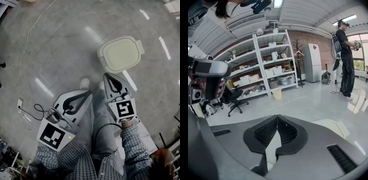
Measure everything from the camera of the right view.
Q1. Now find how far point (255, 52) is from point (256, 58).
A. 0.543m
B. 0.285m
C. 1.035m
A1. A.

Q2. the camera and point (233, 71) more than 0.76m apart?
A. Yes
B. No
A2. A.

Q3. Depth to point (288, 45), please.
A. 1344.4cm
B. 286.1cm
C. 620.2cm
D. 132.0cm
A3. D.

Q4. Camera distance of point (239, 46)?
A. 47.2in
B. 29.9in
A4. A.

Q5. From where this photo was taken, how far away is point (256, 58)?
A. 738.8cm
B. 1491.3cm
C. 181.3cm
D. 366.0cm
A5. C.

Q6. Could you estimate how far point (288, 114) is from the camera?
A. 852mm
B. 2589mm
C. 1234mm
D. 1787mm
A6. A.

